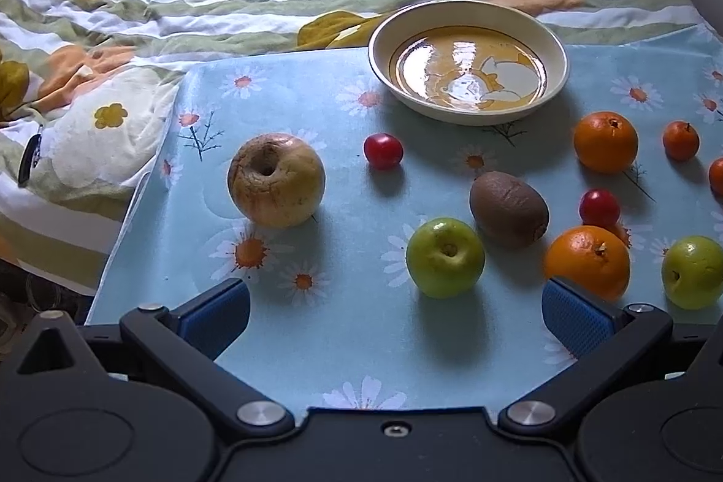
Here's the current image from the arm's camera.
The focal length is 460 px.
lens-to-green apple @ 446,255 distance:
280 millimetres.
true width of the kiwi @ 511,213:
63 millimetres.
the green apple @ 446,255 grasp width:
50 millimetres.
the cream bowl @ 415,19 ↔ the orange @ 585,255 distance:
328 millimetres.
